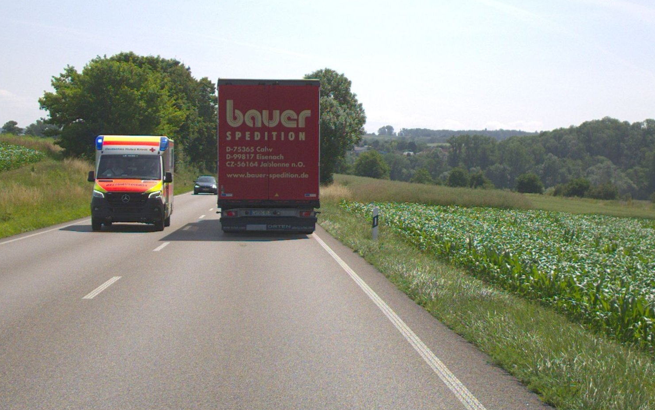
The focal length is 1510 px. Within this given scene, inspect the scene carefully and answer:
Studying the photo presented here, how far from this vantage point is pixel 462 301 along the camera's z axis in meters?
17.1

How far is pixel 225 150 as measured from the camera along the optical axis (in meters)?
37.0

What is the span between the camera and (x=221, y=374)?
38.2 ft

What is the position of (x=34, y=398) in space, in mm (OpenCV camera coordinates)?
(-2005, 1312, 10328)

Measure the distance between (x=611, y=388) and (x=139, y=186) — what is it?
32.9 m

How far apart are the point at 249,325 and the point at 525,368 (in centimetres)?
439

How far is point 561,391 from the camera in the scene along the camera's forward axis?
1038 cm

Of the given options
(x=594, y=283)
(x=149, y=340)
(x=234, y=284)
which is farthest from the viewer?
(x=594, y=283)

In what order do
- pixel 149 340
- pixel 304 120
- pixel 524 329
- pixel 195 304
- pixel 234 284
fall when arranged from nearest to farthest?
1. pixel 524 329
2. pixel 149 340
3. pixel 195 304
4. pixel 234 284
5. pixel 304 120

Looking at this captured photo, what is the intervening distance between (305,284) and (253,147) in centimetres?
1597

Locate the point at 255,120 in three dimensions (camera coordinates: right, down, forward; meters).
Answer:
(-1.76, -2.04, 36.89)

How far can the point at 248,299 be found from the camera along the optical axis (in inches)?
733

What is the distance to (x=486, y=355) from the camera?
13048mm

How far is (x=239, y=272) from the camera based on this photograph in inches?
932

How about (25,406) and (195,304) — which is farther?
(195,304)

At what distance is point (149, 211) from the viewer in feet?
137

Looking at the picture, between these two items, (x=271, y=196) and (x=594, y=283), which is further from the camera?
(x=271, y=196)

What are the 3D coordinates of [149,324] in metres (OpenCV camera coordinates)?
(-1.81, 1.21, 15.40)

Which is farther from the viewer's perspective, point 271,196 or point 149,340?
point 271,196

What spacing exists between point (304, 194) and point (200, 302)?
62.0ft

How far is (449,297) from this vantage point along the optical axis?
17.6m

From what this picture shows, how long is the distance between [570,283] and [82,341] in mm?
13212

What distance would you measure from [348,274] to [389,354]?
10588 mm
